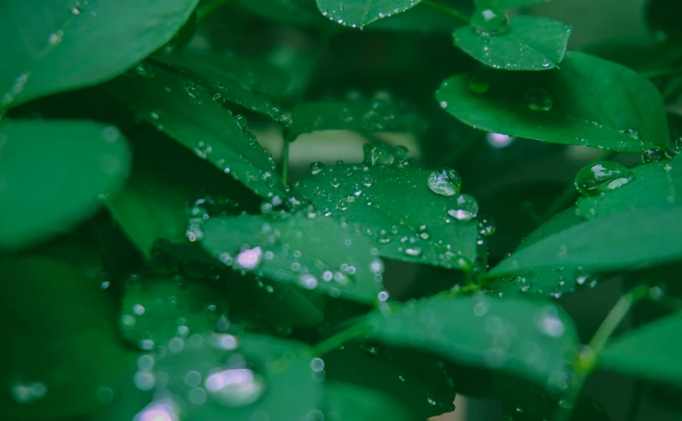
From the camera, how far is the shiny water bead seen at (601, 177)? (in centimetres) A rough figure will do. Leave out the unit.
9

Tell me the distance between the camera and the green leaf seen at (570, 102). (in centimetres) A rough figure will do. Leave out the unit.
9

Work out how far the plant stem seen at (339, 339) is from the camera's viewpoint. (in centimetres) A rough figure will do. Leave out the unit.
7

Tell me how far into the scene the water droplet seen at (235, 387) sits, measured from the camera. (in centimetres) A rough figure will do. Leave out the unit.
6

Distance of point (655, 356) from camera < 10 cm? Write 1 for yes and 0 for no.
1

